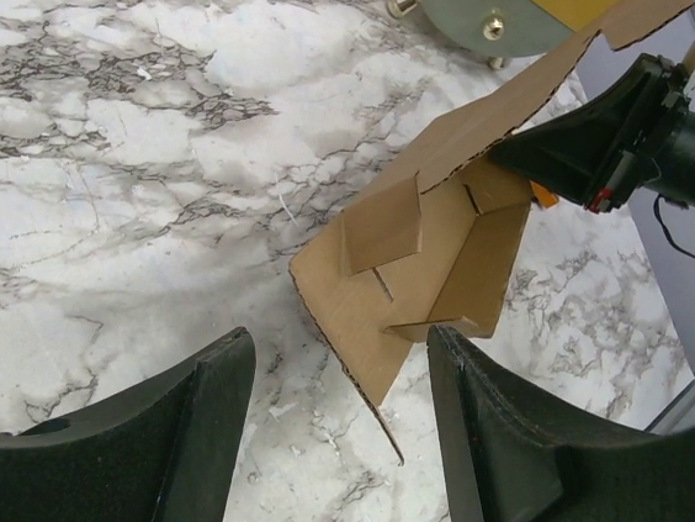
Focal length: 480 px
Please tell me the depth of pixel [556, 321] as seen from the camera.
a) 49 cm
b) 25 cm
a
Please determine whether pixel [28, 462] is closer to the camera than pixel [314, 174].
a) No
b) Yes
b
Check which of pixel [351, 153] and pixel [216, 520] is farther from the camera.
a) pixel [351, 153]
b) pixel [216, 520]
a
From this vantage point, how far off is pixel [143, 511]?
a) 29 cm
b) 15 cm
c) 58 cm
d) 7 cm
d
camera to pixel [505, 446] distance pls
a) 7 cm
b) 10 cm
a
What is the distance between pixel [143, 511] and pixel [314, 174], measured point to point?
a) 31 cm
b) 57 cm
a
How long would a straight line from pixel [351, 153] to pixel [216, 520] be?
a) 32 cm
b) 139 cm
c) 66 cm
a
